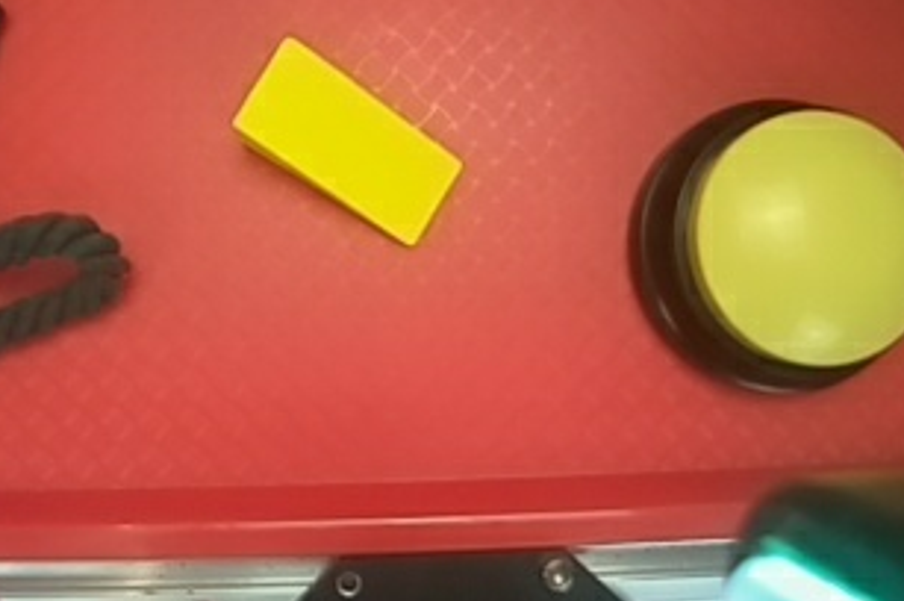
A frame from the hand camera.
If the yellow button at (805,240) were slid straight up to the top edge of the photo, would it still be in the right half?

yes

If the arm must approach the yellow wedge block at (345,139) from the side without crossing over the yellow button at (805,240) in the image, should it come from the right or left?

left

